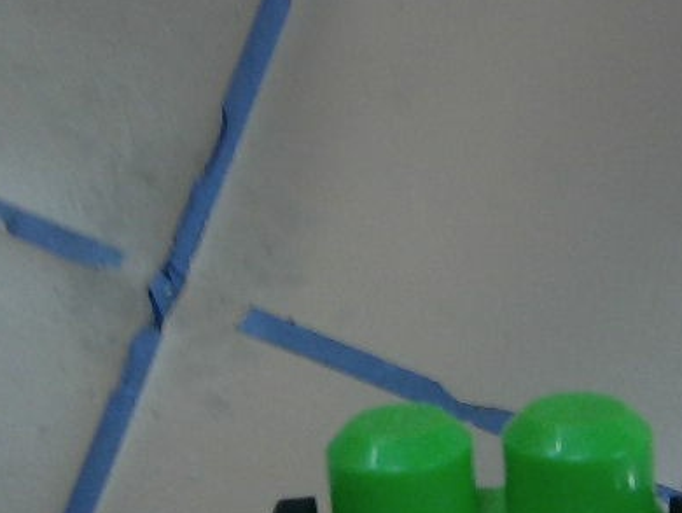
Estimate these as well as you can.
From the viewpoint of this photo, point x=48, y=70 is 285 millimetres away.
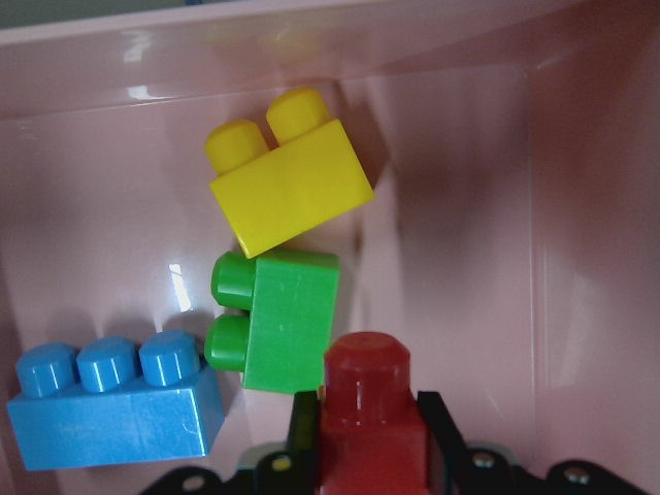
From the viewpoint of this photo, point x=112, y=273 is 243 millimetres away.
